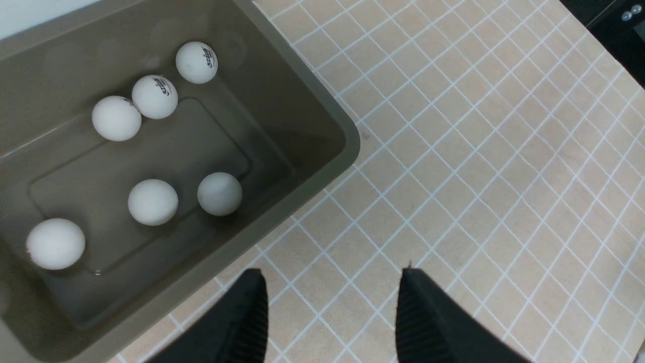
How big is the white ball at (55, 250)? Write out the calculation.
Physical span ≈ 4.0 cm
Edges: (55, 218), (55, 269)
Apparent span = 269 - 218 = 51 px
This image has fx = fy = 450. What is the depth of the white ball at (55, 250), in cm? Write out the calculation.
Depth = focal length * physical span / apparent span = 450 * 4.0 / 51 = 35.3 cm
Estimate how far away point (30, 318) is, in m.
0.31
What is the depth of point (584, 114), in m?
0.65
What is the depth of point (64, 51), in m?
0.35
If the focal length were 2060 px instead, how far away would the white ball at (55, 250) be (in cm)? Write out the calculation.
Depth = focal length * physical span / apparent span = 2060 * 4.0 / 51 = 161.6 cm
